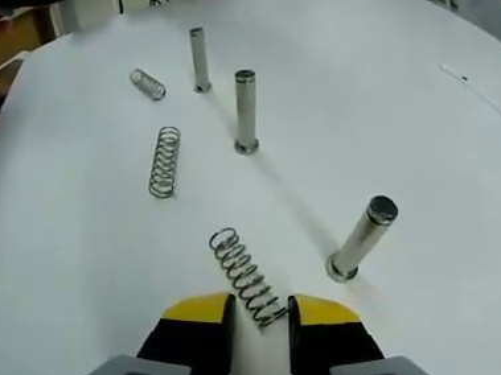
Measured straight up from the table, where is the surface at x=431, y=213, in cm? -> about 0.0 centimeters
